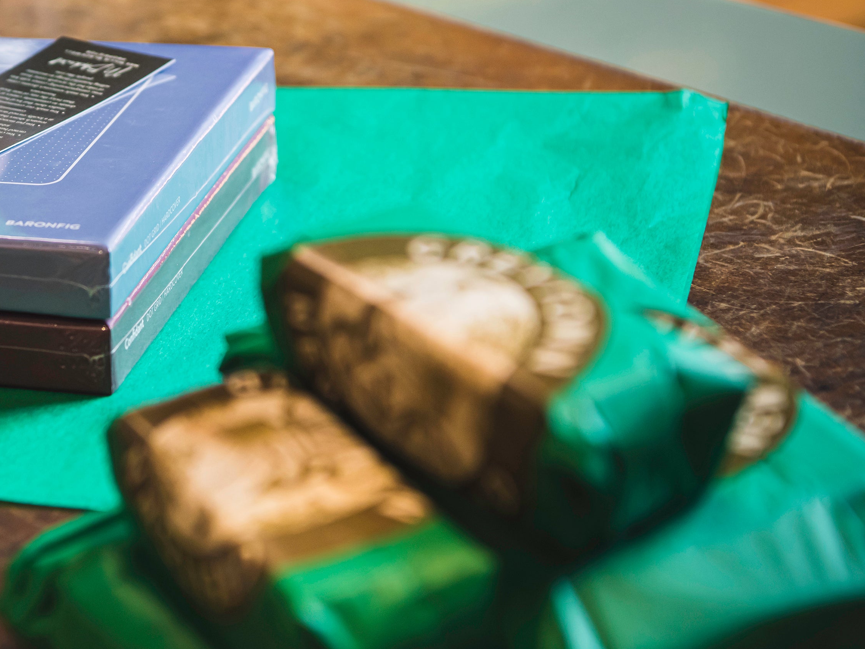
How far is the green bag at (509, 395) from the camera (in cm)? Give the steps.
Opposite edges: (302, 244), (642, 528)
Actual span ≈ 11.0 cm
Span in pixels = √((642 - 302)² + (528 - 244)²) = 443 px
Focal length ≈ 3200 px
Depth = focal length × actual span / span in pixels = 3200 × 11.0 / 443 = 79.5 cm
